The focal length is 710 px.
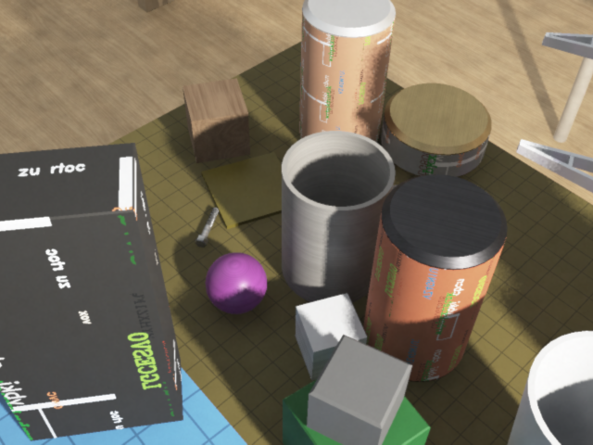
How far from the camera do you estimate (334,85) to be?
0.510m

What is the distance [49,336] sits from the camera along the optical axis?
1.102 ft

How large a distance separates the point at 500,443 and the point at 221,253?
223 mm

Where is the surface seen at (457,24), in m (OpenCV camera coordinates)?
(0.409, -0.503, 1.791)

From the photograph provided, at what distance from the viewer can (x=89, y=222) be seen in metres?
0.282

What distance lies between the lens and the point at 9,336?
33.1cm

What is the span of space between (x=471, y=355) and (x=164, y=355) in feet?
0.658

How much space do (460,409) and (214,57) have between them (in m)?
1.383

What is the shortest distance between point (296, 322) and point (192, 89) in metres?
0.217

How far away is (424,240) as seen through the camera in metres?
0.355

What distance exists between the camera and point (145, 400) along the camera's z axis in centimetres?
39.4

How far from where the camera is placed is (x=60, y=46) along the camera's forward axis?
1.695m

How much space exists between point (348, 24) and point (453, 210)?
0.578 feet

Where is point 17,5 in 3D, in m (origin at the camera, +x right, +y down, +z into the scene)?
(-0.704, -0.548, 1.809)

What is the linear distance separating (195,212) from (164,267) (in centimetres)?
5.4

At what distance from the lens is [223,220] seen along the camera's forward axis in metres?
0.521

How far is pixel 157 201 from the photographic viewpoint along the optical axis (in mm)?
536

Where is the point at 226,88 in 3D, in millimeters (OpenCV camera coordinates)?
(-55, -105, 557)
